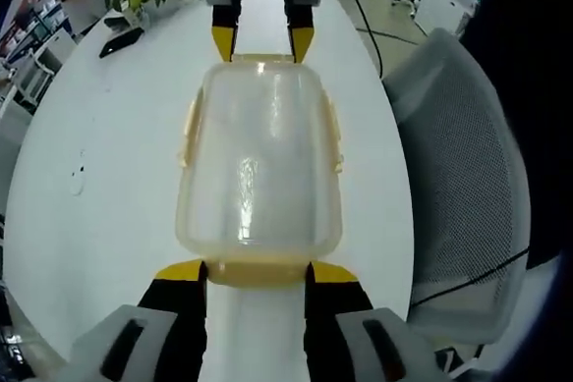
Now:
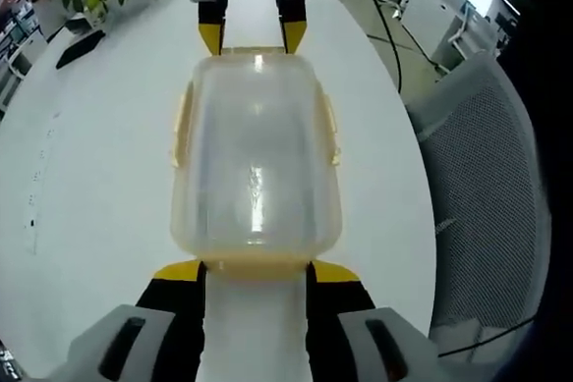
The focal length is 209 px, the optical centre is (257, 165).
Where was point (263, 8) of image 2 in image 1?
[276, 13]
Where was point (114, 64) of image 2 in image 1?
[156, 54]
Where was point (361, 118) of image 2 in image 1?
[340, 90]
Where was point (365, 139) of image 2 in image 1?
[341, 104]
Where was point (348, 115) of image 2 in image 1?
[330, 88]
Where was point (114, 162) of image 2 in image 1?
[162, 118]
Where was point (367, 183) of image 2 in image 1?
[340, 131]
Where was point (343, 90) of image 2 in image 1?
[328, 72]
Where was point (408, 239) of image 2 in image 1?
[377, 174]
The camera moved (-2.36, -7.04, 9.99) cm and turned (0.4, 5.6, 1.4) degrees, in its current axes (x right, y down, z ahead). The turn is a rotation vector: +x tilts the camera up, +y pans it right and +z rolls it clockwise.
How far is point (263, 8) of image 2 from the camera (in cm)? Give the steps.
In image 1: (276, 13)
Lens distortion: too large to triangulate
Depth ~ 33.9 cm
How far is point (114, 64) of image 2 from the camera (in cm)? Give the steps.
In image 1: (156, 54)
Lens distortion: too large to triangulate
Depth ~ 28.7 cm
